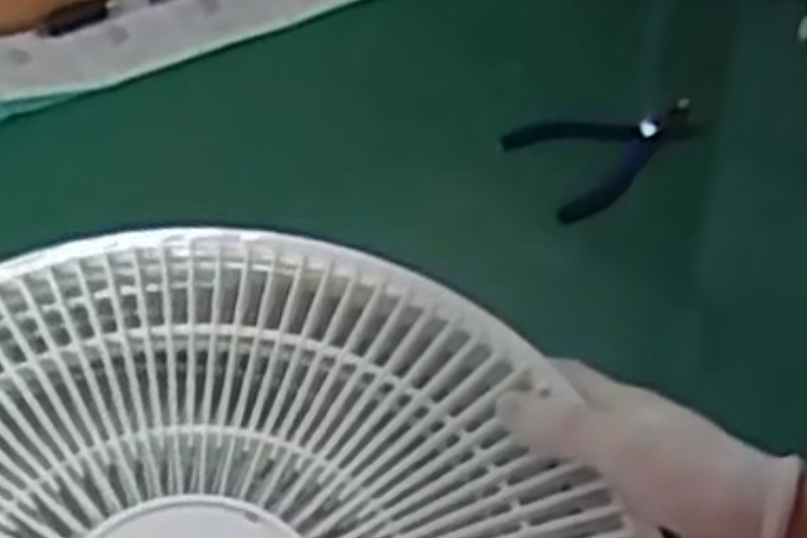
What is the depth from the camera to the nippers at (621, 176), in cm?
82.9
